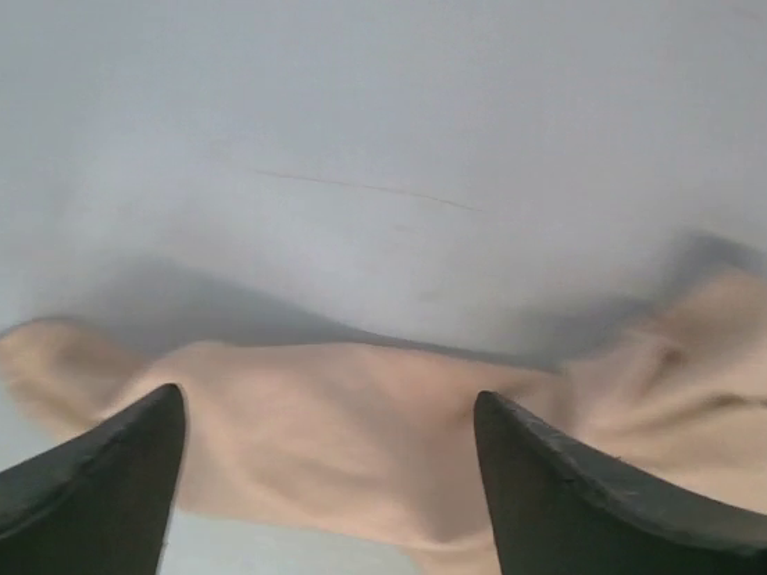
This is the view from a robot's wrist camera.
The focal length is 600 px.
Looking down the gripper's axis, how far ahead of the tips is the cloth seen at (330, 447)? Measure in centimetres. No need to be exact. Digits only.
5
